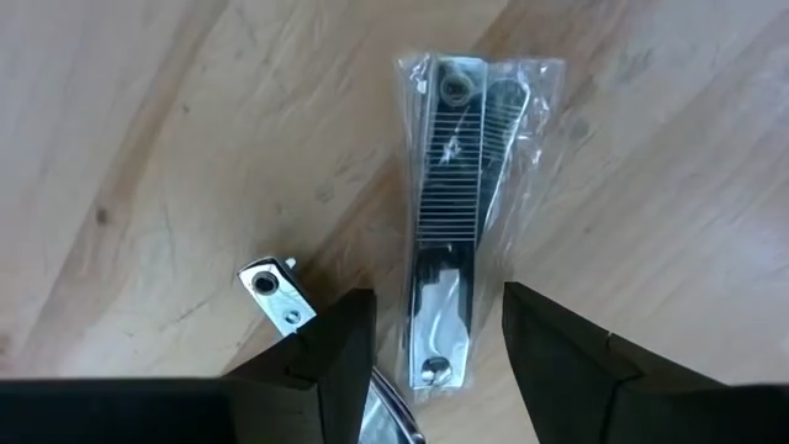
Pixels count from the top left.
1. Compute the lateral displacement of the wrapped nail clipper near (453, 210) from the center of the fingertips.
right 2 millimeters
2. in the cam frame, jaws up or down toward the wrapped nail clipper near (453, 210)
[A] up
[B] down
A
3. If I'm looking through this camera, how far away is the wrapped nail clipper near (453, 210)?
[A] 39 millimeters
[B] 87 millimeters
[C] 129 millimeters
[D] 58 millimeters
B
